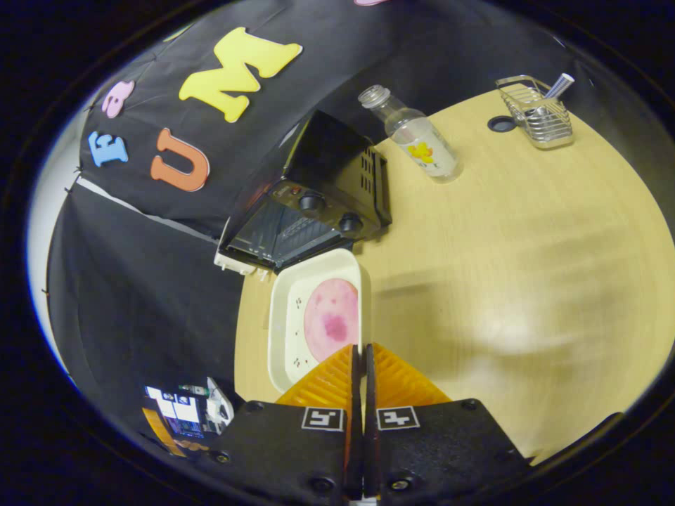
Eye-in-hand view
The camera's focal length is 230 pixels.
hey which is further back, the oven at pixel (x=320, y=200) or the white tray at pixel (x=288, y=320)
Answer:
the oven
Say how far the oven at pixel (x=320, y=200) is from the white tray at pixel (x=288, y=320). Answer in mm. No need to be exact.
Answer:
166 millimeters
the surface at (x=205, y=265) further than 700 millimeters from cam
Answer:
yes
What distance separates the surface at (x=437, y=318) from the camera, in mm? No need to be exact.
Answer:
248 millimeters
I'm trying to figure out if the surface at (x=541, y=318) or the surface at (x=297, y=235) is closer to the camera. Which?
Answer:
the surface at (x=541, y=318)
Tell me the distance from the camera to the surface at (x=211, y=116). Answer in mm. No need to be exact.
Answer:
507 millimeters
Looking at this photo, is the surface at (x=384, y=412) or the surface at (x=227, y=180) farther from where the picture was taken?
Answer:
the surface at (x=227, y=180)
